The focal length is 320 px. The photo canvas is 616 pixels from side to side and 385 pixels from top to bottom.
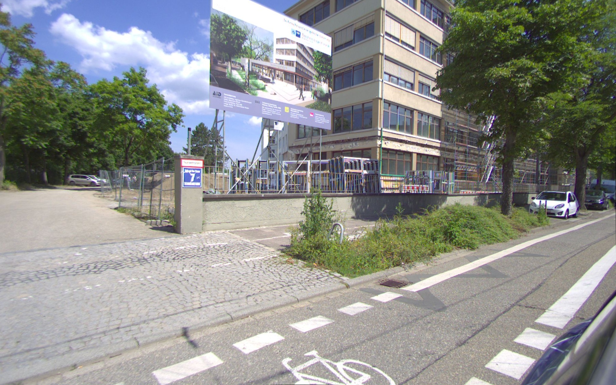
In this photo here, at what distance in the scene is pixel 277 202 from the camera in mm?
10159

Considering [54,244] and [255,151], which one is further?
[255,151]

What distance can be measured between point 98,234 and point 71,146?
41.2 metres

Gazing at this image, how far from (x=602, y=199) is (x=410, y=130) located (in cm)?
1570

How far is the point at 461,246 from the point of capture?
8.03m

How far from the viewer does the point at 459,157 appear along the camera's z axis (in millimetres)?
38724

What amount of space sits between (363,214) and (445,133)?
27.6m

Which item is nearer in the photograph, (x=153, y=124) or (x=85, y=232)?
(x=85, y=232)

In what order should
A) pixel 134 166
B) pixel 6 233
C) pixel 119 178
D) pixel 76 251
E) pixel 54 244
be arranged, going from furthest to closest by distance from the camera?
pixel 119 178 > pixel 134 166 > pixel 6 233 > pixel 54 244 > pixel 76 251

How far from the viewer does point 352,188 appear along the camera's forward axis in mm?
12727

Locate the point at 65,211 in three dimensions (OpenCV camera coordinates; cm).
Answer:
(-1020, 93, 1364)

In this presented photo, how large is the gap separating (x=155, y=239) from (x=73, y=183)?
142 feet

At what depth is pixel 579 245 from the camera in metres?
8.20

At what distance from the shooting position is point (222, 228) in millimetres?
8963

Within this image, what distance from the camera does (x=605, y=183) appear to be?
99.5 ft

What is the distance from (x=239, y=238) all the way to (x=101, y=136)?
29.0 meters

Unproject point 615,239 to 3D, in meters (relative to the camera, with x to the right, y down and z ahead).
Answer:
(9.09, 1.43, 9.27)

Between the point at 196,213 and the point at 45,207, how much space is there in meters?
11.7

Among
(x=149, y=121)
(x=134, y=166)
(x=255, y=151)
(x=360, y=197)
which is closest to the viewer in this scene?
(x=255, y=151)

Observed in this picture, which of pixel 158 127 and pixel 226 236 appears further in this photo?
pixel 158 127

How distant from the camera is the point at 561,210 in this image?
1633 centimetres

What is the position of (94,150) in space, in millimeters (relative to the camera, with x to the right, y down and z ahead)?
(-26567, -4699, 40445)

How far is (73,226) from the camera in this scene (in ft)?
29.8
